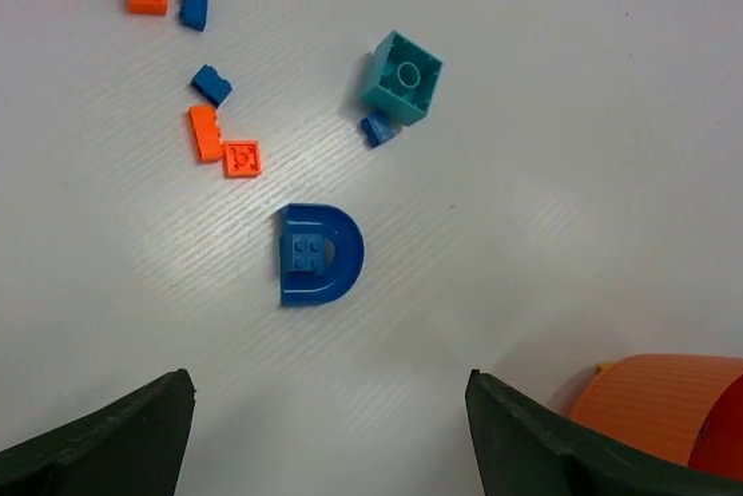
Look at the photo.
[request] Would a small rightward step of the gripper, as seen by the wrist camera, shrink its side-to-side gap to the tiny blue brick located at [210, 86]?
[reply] No.
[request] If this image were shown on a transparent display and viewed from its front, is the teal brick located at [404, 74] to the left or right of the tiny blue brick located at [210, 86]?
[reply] Right.
